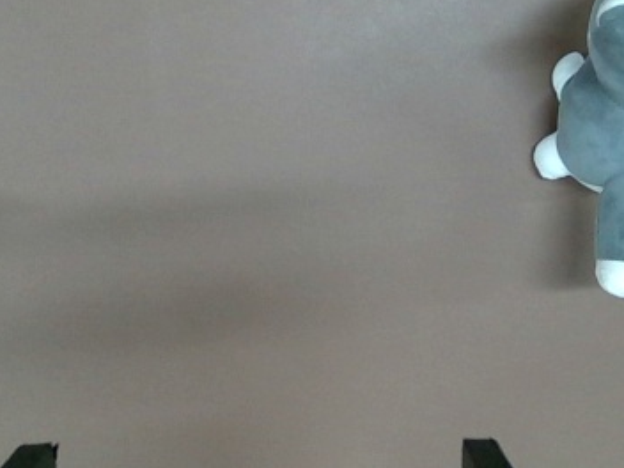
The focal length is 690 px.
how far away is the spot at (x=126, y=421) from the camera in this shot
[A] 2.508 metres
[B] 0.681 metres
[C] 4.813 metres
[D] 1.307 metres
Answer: B
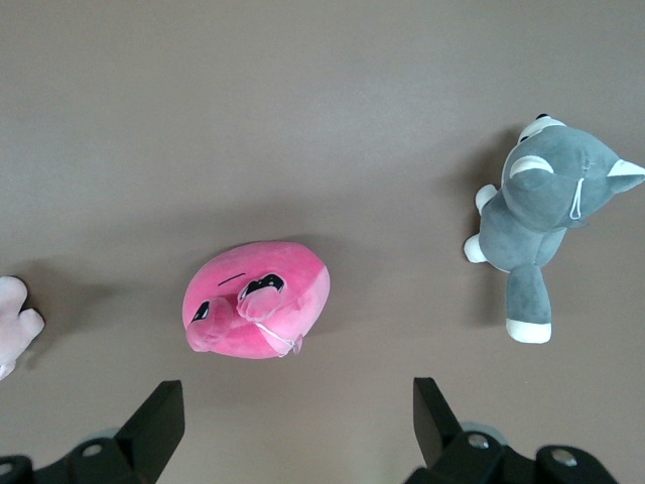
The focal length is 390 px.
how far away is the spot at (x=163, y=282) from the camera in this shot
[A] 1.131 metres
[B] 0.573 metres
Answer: B
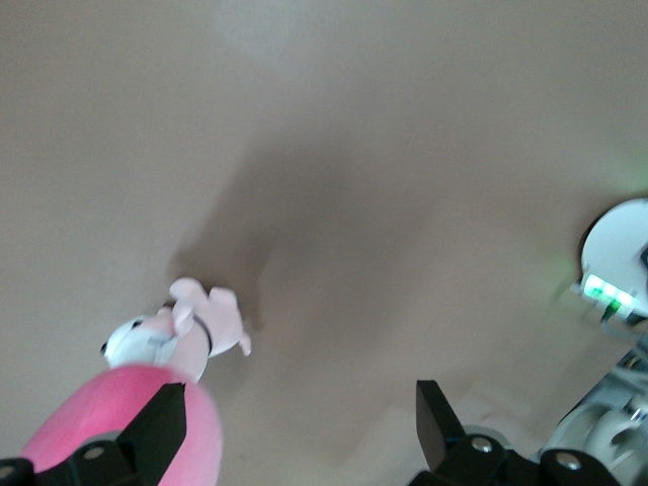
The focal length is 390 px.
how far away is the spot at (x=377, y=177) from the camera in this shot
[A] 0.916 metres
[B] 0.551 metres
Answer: B
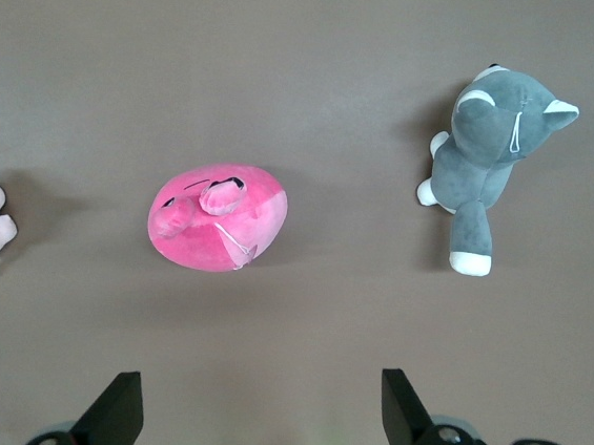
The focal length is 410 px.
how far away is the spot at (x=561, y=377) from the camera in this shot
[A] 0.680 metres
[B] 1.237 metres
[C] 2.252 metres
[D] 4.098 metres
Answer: A
